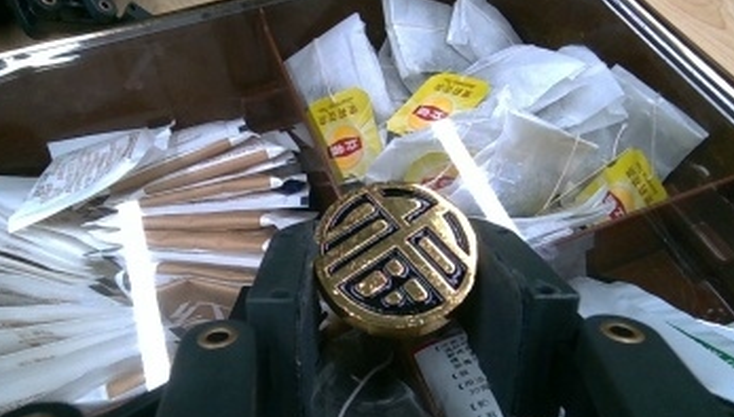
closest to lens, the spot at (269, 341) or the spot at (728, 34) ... spot at (269, 341)
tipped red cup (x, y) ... not visible
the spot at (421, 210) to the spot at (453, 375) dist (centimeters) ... 5
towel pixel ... not visible
